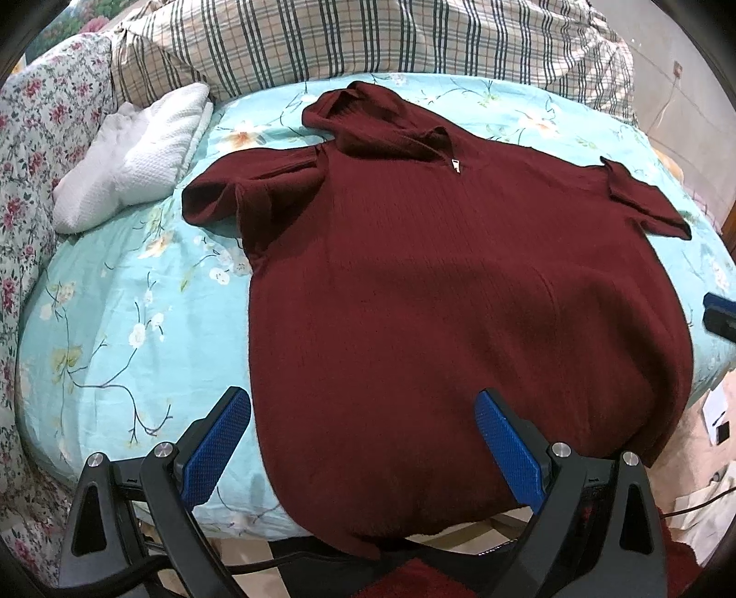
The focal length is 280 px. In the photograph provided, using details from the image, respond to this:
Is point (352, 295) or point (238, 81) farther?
point (238, 81)

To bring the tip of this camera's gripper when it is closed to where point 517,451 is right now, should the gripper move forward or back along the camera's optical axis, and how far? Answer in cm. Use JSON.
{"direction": "back", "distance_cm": 6.0}

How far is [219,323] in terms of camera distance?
220mm

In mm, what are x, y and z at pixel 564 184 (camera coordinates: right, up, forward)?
(291, 181, 304)

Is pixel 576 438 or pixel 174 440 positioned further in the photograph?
pixel 174 440

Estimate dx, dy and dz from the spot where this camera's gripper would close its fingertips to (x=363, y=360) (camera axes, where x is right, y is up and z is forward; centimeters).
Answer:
(0.1, 0.0, 6.3)

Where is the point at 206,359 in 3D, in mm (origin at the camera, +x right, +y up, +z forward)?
(-126, -41, 202)

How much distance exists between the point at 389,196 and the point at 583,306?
21.6 cm

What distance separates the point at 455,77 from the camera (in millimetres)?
442

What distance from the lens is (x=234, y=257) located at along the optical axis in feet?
0.86

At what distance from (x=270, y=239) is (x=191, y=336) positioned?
0.12 metres

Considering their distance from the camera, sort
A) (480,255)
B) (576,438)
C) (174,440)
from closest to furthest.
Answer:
1. (576,438)
2. (174,440)
3. (480,255)

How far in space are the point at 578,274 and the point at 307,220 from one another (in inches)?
9.88

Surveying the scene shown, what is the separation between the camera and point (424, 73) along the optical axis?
44.4 centimetres

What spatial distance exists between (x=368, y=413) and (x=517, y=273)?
0.15m

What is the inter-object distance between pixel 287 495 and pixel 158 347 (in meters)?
0.17

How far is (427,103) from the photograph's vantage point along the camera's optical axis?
0.43m

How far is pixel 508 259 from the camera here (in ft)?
0.74

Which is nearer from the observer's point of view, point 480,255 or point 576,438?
point 576,438

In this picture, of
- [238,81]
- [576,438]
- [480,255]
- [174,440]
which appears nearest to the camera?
[576,438]

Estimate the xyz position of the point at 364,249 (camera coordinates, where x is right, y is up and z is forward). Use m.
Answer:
(0.001, 0.053, 0.245)

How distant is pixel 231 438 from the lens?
0.09 meters

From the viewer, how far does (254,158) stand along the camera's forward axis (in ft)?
1.07

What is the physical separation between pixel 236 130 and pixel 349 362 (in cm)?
46.5

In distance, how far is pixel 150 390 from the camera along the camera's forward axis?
7.33 inches

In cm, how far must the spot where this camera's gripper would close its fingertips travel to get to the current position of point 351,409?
5.6

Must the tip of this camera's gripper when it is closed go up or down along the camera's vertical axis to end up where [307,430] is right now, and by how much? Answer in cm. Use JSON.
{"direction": "down", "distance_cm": 4.5}
